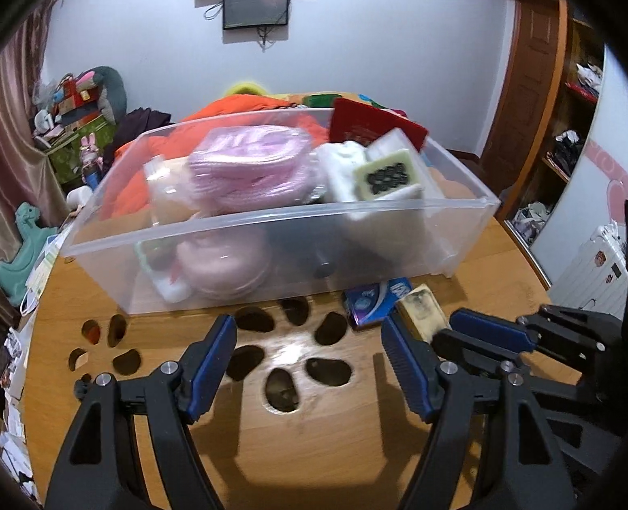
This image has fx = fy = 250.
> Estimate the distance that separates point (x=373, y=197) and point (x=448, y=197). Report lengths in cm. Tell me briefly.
About 7.8 centimeters apart.
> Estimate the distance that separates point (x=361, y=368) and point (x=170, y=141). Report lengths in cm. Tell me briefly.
About 24.7 centimeters apart.
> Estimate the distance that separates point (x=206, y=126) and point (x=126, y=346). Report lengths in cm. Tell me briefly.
About 19.5 centimeters apart.
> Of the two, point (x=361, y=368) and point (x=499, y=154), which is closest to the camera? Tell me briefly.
Closer: point (x=361, y=368)
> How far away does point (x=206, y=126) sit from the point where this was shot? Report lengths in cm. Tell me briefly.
Looks like 19.3 centimeters.
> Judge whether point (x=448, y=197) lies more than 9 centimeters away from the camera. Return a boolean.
True
